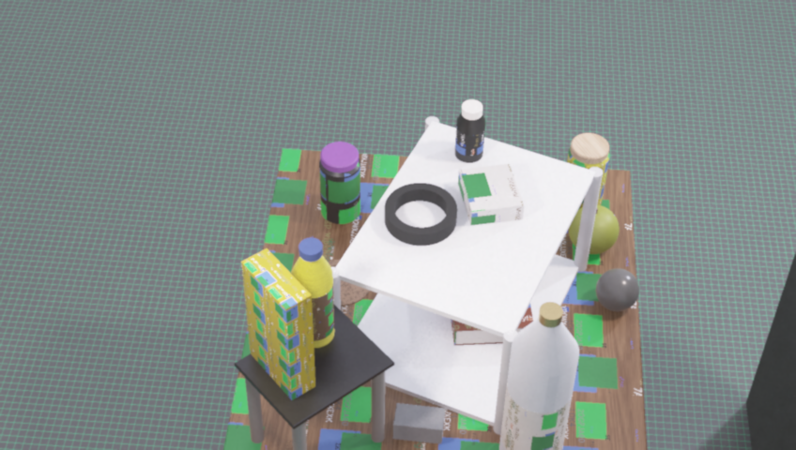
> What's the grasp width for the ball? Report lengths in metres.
That'd be about 0.06 metres.
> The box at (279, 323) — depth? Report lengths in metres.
Close to 1.70 metres.
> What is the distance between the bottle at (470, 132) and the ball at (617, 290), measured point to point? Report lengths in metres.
About 0.33 metres, straight-line.
